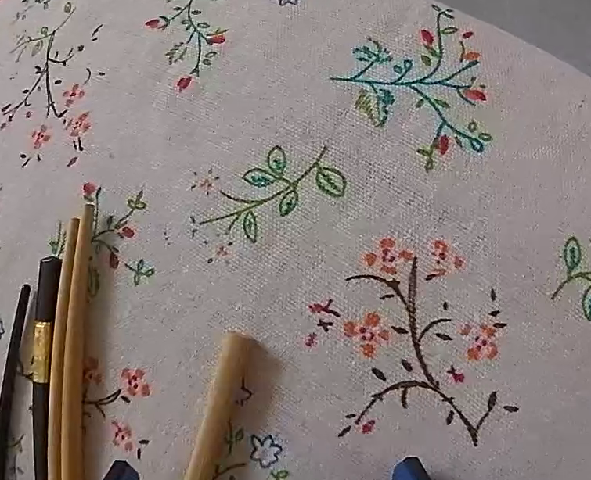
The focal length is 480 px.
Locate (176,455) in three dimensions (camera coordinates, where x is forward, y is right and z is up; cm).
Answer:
(12.8, -3.5, -6.2)

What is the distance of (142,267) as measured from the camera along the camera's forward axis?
0.143 metres

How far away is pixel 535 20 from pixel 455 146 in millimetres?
394

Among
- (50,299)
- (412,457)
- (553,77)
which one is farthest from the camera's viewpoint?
(50,299)

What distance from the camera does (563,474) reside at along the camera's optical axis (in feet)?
0.334

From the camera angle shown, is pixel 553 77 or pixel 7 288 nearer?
pixel 553 77

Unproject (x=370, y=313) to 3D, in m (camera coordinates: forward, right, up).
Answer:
(0.123, 0.020, -0.019)

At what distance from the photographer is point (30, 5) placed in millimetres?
190

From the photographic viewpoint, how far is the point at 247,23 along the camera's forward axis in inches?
5.99

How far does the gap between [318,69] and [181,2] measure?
0.212 feet

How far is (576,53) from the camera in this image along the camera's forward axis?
0.388 m

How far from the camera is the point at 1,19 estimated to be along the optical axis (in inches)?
7.66

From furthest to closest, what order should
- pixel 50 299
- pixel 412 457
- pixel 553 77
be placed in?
pixel 50 299 > pixel 553 77 > pixel 412 457

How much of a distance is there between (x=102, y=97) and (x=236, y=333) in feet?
0.330

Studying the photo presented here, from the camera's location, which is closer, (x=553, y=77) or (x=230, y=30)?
(x=553, y=77)

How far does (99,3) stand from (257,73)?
89mm

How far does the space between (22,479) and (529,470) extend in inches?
6.67

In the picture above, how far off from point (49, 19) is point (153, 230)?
0.125 metres

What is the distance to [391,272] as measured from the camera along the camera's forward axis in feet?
0.408

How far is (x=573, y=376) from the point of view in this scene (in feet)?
0.351

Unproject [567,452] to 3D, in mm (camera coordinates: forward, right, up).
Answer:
(103, 73, -51)

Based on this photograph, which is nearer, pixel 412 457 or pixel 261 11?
pixel 412 457

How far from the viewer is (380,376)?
11.9 centimetres
